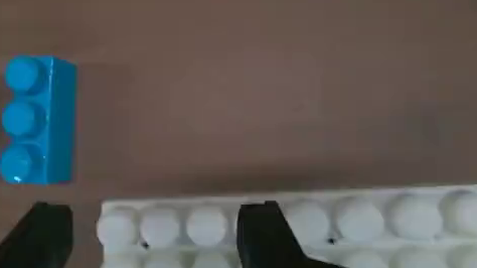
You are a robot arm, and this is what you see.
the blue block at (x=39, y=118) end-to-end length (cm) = 9.2
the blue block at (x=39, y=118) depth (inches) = 10.9
